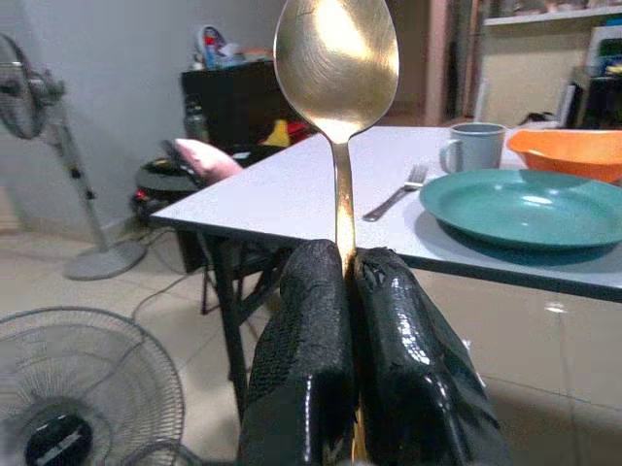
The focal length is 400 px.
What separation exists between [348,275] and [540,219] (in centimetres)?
48.6

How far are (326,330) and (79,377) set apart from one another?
0.812 m

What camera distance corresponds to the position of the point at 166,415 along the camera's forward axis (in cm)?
77.9

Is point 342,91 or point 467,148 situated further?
point 467,148

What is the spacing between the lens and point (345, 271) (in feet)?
0.318

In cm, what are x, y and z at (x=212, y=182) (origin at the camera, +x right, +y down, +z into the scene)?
(-26.2, -13.6, 102.2)

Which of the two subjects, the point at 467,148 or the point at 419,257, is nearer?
the point at 419,257

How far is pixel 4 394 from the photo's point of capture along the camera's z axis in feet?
2.101

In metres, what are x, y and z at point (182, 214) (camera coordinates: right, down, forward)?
(-0.207, -0.032, 0.622)

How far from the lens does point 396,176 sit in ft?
2.263

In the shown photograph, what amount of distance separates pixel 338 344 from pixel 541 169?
58.6 cm

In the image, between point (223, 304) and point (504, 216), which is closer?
point (504, 216)

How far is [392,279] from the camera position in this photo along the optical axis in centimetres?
7.2

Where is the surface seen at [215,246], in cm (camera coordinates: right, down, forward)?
(-15.9, 1.9, 63.9)

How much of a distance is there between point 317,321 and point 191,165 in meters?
1.013

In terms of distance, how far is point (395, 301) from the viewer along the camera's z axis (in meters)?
0.067

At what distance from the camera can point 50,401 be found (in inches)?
26.50

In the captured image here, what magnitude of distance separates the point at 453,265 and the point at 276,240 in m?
0.226

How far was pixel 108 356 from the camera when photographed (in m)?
0.739

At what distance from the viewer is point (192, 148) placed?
1.067 meters

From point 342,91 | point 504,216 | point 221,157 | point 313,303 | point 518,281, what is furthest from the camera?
point 221,157

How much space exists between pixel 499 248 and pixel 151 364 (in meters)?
0.671

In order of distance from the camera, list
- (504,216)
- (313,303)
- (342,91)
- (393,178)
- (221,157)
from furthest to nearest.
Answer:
(221,157)
(393,178)
(504,216)
(342,91)
(313,303)
